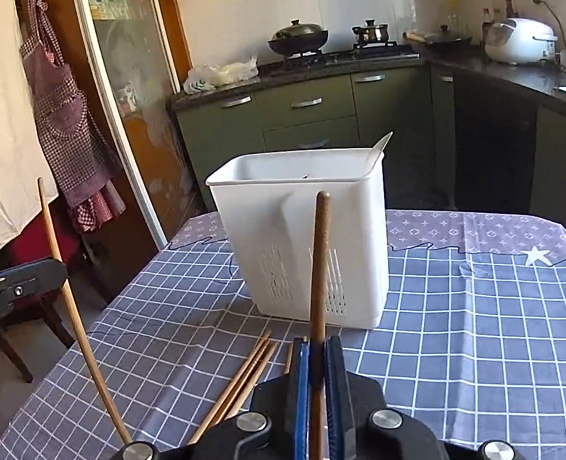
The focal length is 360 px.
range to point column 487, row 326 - 11 inches
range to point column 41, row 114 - 42 inches
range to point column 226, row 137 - 70 inches
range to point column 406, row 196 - 76 inches
